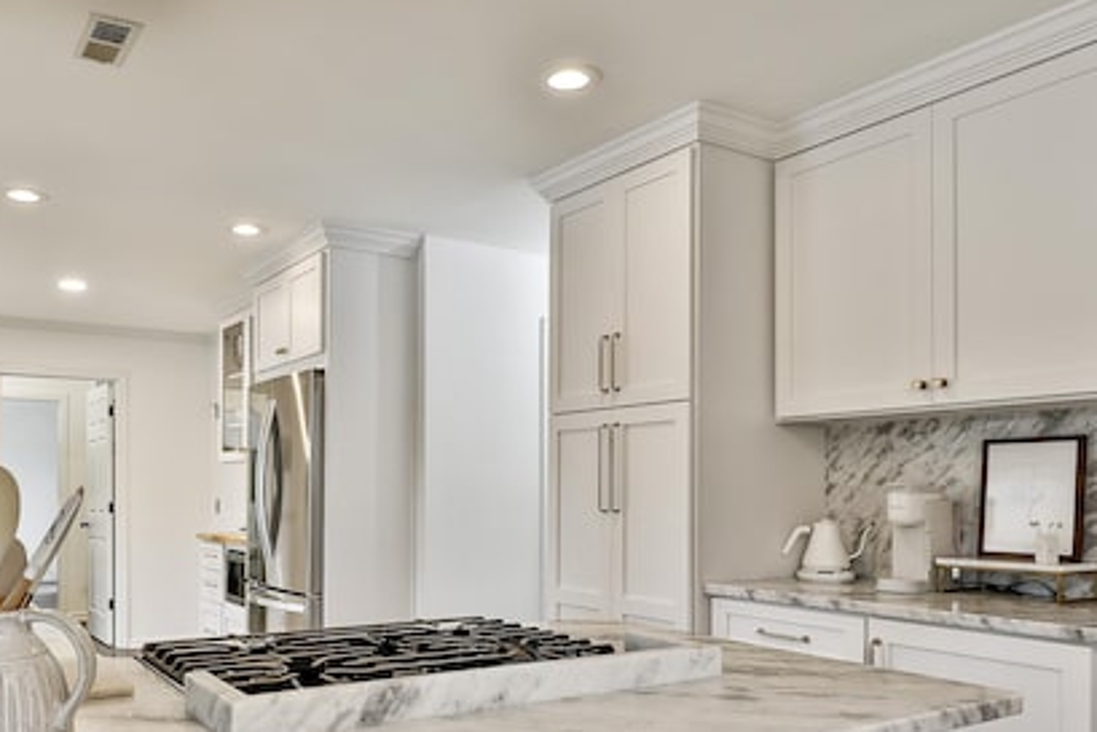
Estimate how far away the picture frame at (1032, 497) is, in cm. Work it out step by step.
Edge pixels: (1032, 436), (1032, 559)
Real size ≈ 33.8 cm
Size in pixels = 559 - 436 = 123 px
Focal length ≈ 930 px
Distance from the camera = focal length * real size / size in pixels = 930 * 33.8 / 123 = 255.6 cm
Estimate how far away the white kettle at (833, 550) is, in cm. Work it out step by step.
Edge pixels: (782, 549), (867, 549)
Real size ≈ 26.6 cm
Size in pixels = 867 - 782 = 85 px
Distance from the camera = focal length * real size / size in pixels = 930 * 26.6 / 85 = 291.0 cm
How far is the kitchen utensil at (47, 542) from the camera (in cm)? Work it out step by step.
Edge pixels: (83, 488), (8, 611)
Real size ≈ 16.0 cm
Size in pixels = sqrt((83 - 8)^2 + (611 - 488)^2) = 144 px
Distance from the camera = focal length * real size / size in pixels = 930 * 16.0 / 144 = 103.3 cm
